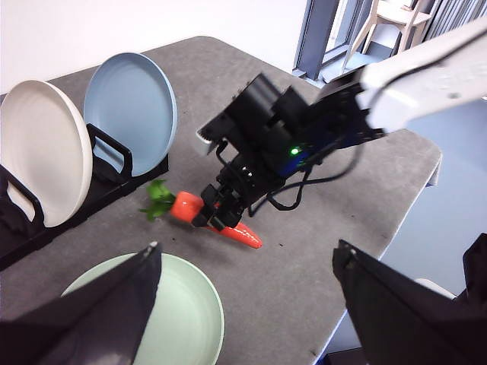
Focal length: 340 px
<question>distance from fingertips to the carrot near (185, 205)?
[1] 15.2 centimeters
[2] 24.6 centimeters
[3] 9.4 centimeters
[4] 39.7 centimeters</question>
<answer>[4]</answer>
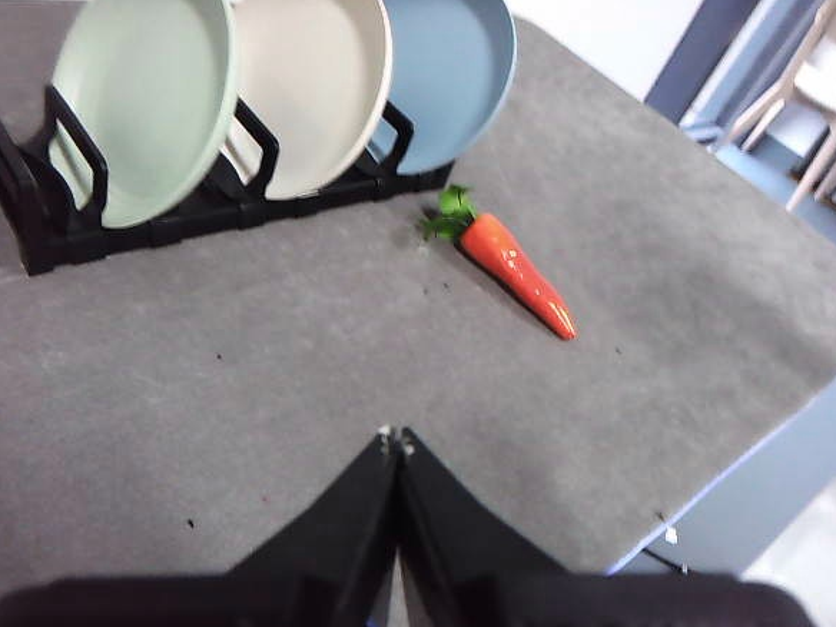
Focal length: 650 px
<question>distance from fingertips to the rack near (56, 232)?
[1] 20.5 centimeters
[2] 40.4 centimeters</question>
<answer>[2]</answer>
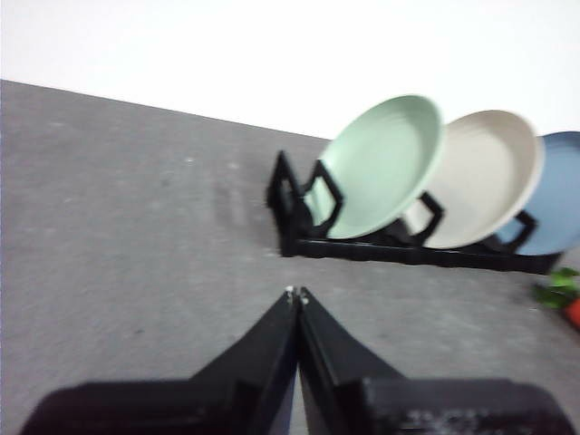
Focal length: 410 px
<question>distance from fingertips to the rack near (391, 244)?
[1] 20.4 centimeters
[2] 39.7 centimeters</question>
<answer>[2]</answer>
